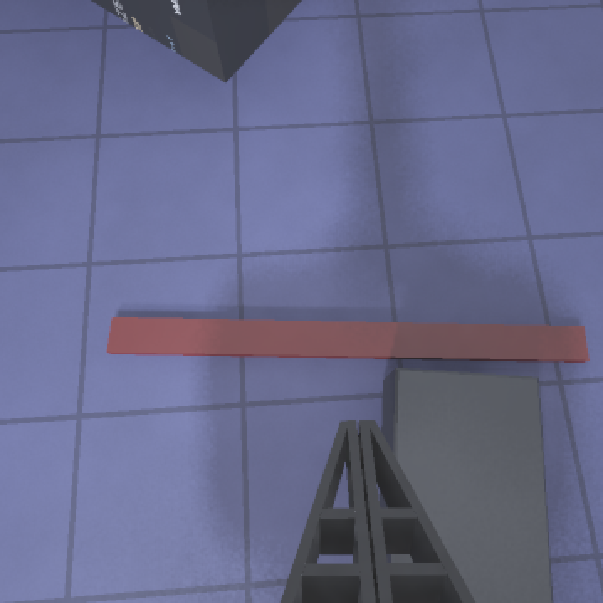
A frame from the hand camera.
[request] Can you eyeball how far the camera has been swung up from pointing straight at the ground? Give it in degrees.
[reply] approximately 18°
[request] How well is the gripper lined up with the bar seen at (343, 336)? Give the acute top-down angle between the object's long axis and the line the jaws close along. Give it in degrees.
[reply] approximately 1°
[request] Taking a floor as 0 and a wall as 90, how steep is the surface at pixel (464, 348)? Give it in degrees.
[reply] approximately 0°
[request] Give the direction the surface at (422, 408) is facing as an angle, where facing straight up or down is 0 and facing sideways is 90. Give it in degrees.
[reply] approximately 0°
